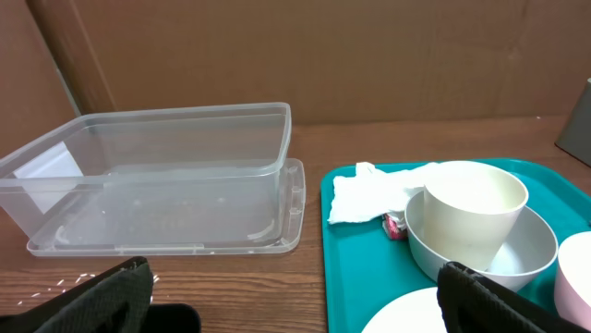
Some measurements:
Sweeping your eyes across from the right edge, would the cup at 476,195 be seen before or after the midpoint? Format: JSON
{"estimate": "before"}
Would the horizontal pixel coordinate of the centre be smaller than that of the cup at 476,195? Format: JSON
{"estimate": "yes"}
